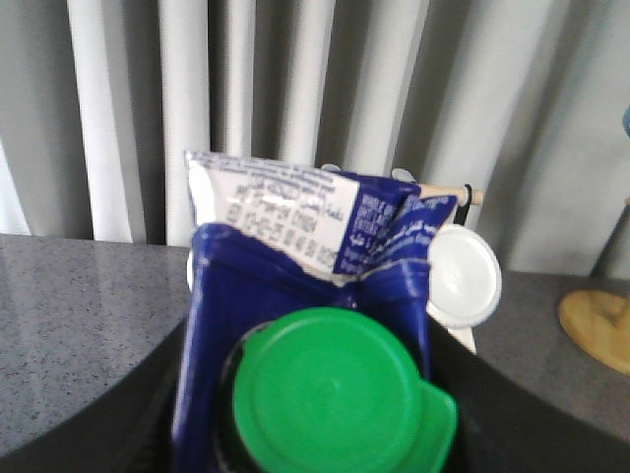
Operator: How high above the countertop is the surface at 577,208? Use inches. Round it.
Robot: 4
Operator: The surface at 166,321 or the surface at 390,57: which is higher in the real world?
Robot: surface at 390,57
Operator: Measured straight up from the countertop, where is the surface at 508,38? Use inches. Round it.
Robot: 11
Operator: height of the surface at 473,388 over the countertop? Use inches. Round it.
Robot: 11
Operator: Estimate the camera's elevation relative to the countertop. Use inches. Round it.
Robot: 14
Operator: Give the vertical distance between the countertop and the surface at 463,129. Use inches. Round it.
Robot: 7
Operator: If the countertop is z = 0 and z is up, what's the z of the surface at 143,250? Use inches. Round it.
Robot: 0
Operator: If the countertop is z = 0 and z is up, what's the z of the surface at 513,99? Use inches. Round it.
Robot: 9
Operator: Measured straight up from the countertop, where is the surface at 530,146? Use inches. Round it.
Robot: 6
